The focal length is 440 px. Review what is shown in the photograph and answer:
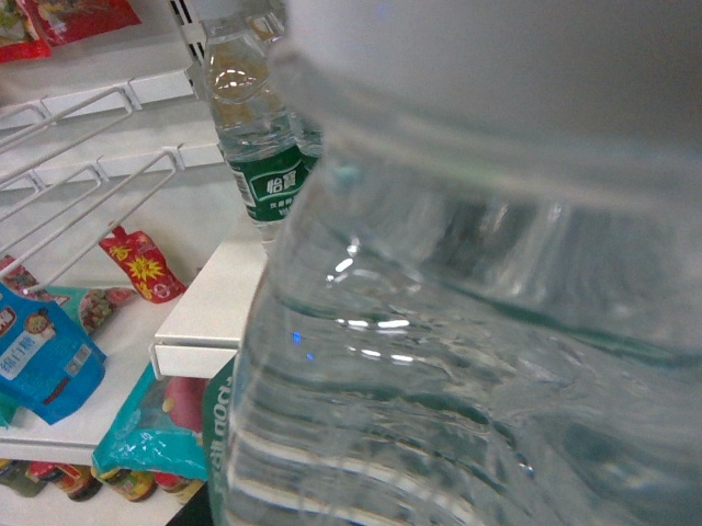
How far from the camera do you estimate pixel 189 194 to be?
718 millimetres

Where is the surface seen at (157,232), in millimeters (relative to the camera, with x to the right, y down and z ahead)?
(-369, -76, 793)

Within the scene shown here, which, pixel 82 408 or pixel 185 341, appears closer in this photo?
pixel 185 341

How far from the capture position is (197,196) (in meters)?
0.72

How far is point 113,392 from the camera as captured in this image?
0.68 meters

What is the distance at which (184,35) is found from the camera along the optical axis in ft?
1.80

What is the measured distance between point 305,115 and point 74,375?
0.61 m

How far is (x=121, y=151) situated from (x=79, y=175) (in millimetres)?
87

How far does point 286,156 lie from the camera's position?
33.4 cm

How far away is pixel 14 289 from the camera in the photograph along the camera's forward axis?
23.97 inches

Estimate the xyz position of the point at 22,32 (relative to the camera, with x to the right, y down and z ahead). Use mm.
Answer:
(-412, -297, 529)

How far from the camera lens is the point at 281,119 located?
319mm

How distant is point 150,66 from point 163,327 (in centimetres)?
38.9

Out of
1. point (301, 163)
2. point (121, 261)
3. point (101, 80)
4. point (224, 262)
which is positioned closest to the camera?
point (301, 163)

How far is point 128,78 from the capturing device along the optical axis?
0.59m

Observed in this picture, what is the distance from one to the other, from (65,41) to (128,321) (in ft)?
1.57

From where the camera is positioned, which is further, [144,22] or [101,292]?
[101,292]

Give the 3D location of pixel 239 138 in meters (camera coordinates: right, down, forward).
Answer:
(-0.089, -0.101, 0.323)

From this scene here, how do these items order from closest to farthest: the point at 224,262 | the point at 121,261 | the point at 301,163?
the point at 301,163
the point at 224,262
the point at 121,261

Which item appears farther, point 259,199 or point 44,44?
point 44,44

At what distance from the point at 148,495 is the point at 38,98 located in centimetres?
74.3

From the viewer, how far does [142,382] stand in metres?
0.66

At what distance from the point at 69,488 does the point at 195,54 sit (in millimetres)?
875
